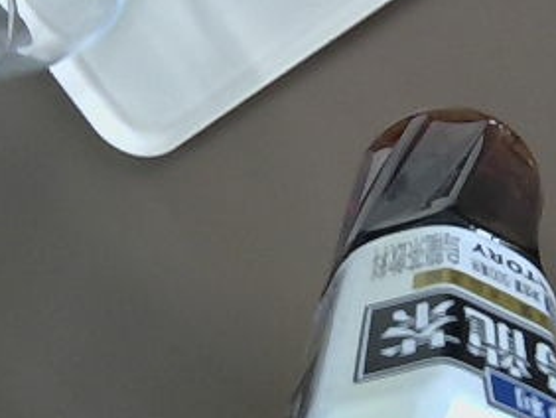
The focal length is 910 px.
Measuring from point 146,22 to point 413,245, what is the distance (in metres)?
0.325

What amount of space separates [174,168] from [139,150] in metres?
0.023

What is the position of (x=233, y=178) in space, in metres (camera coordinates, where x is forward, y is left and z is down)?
(0.522, 0.025, -0.018)

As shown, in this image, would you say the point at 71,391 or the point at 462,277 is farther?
the point at 71,391

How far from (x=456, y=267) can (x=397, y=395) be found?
0.042 meters

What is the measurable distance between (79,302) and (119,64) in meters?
0.171

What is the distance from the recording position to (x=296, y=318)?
54.8cm

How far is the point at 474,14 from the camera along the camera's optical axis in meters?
0.436

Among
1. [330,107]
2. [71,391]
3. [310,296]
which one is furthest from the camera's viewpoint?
[71,391]

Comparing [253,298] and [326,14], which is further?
[253,298]

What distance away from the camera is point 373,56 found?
0.463 meters

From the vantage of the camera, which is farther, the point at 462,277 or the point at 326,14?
the point at 326,14

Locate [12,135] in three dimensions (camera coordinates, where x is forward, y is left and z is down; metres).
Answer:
(0.560, 0.159, -0.045)

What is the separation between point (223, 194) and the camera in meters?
0.529

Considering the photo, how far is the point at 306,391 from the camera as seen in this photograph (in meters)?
0.180

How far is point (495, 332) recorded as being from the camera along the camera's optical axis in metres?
0.175

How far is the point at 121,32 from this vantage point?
1.648 ft

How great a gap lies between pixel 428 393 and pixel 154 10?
1.217 feet

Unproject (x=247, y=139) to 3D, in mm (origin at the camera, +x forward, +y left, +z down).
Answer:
(508, 17, -39)

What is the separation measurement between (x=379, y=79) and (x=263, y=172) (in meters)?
0.089

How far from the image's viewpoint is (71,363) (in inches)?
24.63

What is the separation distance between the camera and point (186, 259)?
55.7 centimetres

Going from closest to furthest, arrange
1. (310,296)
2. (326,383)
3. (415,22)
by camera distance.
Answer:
(326,383)
(415,22)
(310,296)
